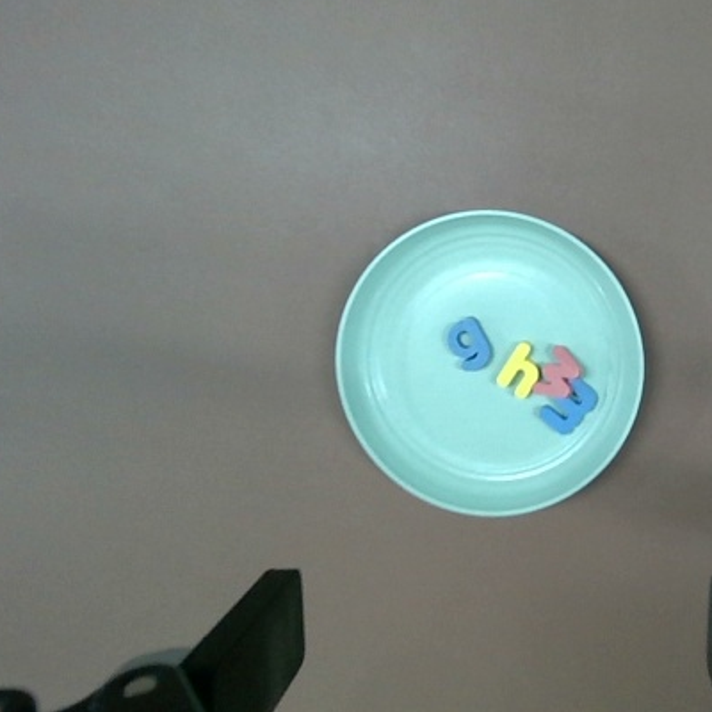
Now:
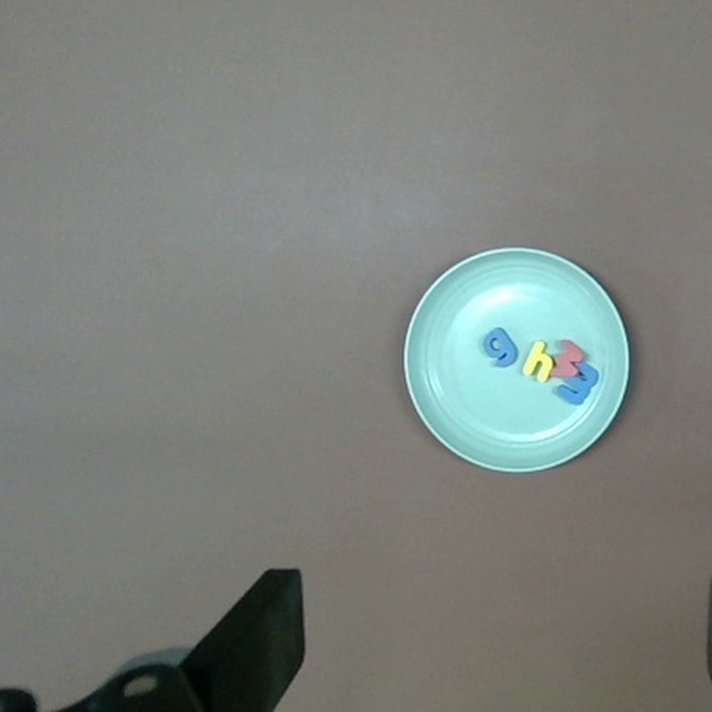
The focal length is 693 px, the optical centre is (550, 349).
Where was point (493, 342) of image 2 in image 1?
[462, 336]
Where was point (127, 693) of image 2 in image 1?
on the gripper
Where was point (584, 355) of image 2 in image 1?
[582, 369]
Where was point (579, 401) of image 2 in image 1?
[568, 429]
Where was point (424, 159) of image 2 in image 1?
[396, 70]
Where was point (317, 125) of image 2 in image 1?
[253, 3]
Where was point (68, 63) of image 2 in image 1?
out of view
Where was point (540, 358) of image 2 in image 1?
[522, 366]
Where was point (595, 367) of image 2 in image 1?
[595, 387]
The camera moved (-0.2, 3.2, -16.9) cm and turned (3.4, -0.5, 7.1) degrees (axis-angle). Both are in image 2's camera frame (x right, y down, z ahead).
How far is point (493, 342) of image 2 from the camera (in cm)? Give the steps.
Same point in image 1: (462, 336)
Lens distortion: small
Corrected for the turn = (462, 336) rotated by (-3.4, 0.5, -7.1) degrees = (470, 388)
Disparity in y = 388 - 342 = 46 px
Pixels from centre = 388 - 349 = 39 px
Depth = (focal length * move down - pixels from centre * move ahead) / disparity = (693 * 3.2 - 39 * (-16.9)) / 46 = (2217.6 - (-659.1)) / 46 = 2876.7 / 46 = 62.5 cm
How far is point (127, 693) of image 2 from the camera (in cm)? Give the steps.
Same point in image 1: it moves with the camera, so can't triangulate
Estimated depth ~ 10.3 cm
